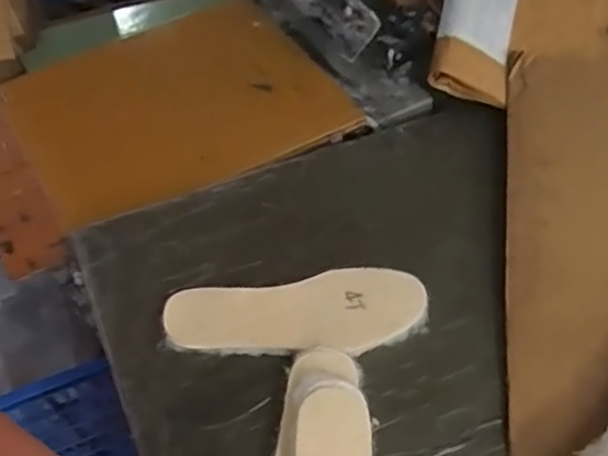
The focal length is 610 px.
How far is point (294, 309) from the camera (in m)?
0.609
